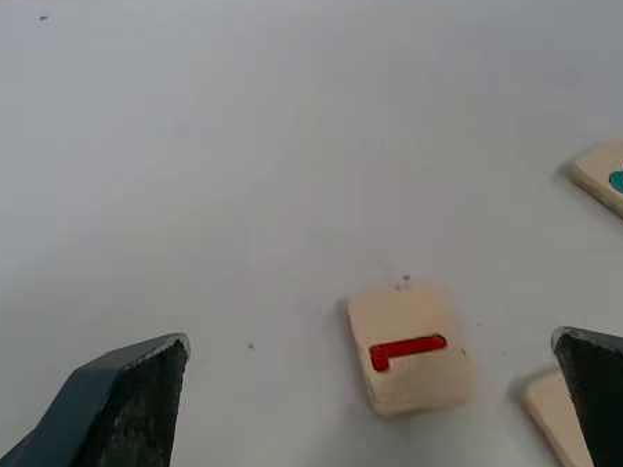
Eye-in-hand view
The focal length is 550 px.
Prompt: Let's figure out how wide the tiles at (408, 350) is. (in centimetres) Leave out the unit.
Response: 3

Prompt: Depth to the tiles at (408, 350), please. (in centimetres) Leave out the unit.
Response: 15

